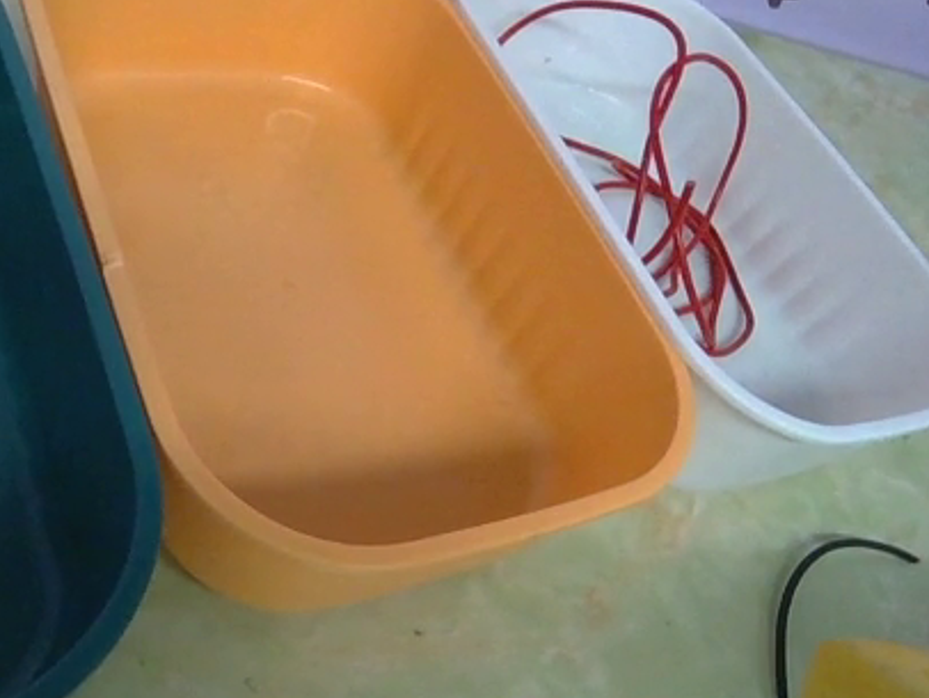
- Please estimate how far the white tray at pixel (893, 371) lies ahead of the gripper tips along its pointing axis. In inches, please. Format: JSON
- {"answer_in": 9.6}
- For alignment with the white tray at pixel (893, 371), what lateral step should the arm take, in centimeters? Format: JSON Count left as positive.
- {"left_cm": -21.5}
